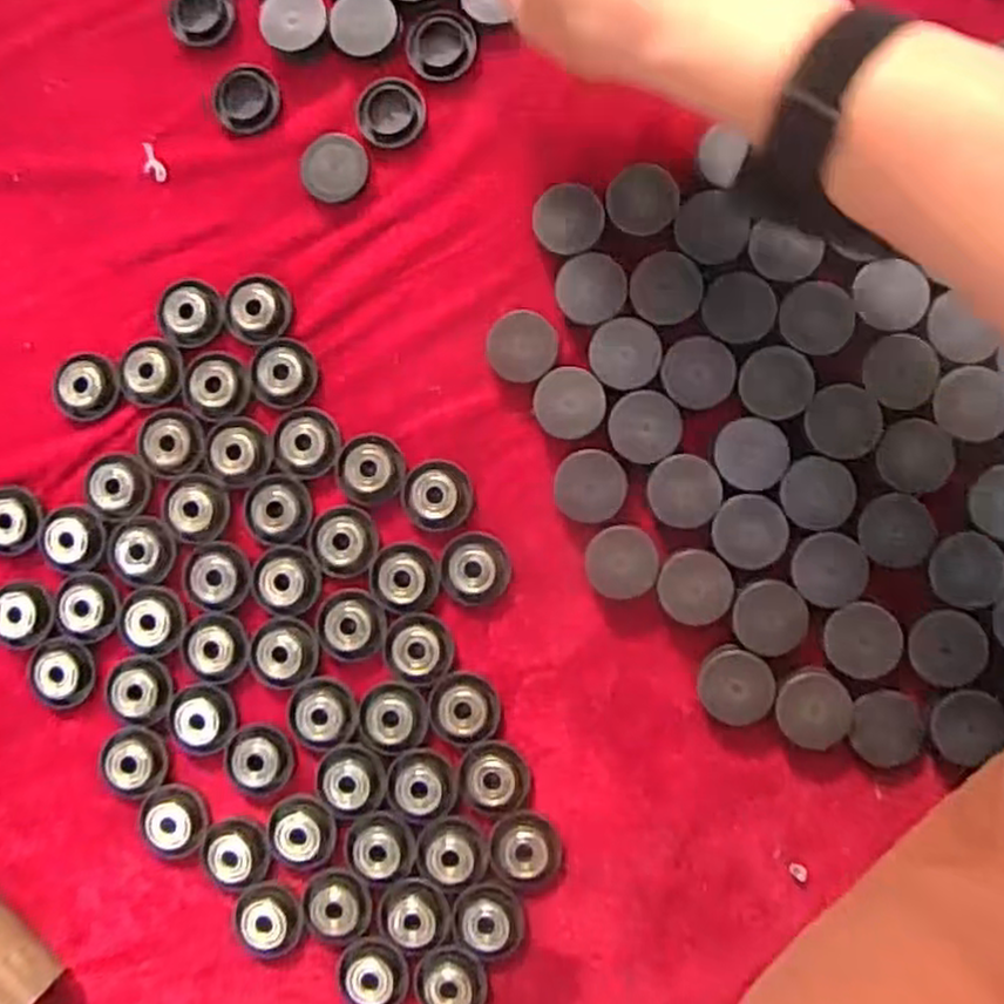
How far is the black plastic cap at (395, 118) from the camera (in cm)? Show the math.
Edge pixels: (391, 78), (391, 150)
True size ≈ 3.5 cm
Size in the image = 150 - 78 = 72 px
Focal length ≈ 840 px
Distance = focal length × true size / size in the image = 840 × 3.5 / 72 = 40.8 cm
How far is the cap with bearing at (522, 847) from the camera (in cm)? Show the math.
Edge pixels: (528, 811), (529, 894)
True size ≈ 3.8 cm
Size in the image = √((529 - 528)² + (894 - 811)²) = 83 px
Distance = focal length × true size / size in the image = 840 × 3.8 / 83 = 38.5 cm
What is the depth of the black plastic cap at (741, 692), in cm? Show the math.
Edge pixels: (733, 646), (733, 728)
True size ≈ 3.7 cm
Size in the image = 728 - 646 = 82 px
Distance = focal length × true size / size in the image = 840 × 3.7 / 82 = 37.9 cm
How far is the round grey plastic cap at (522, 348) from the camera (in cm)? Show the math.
Edge pixels: (522, 309), (522, 386)
True size ≈ 3.6 cm
Size in the image = 386 - 309 = 77 px
Distance = focal length × true size / size in the image = 840 × 3.6 / 77 = 39.3 cm
